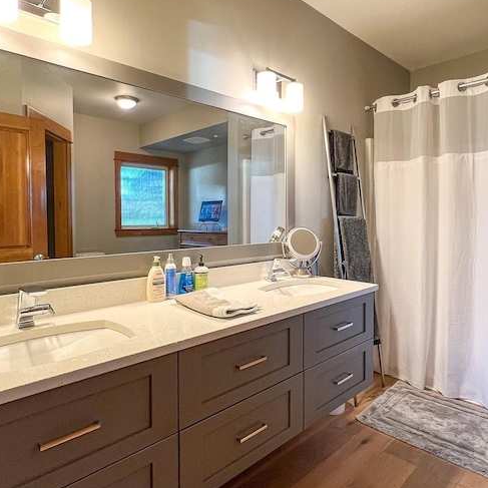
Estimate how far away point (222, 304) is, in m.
1.364
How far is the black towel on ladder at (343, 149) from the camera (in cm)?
249.0
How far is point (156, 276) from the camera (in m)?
1.515
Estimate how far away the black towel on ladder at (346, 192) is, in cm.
253.3
